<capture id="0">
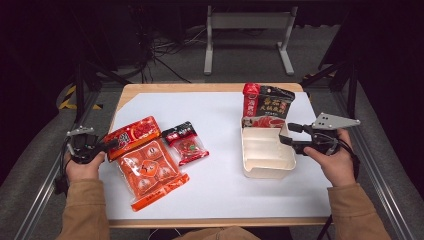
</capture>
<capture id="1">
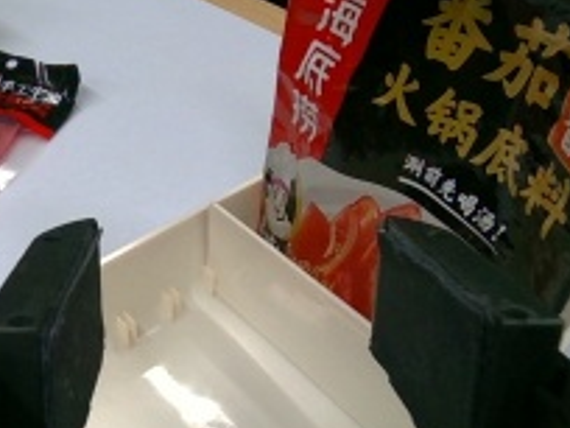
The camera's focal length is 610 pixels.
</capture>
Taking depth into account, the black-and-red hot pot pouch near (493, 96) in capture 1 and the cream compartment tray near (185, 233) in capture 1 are 13.7 cm apart.
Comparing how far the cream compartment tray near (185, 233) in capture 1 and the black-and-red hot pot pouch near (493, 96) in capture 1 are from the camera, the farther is the cream compartment tray.
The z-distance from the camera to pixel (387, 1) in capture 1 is 20.4 cm.
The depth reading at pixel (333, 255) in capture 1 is 24.1 cm.
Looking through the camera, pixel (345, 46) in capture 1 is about 21.9 cm away.
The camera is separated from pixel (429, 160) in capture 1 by 20.4 cm.
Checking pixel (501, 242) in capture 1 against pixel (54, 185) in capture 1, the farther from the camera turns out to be pixel (54, 185) in capture 1.
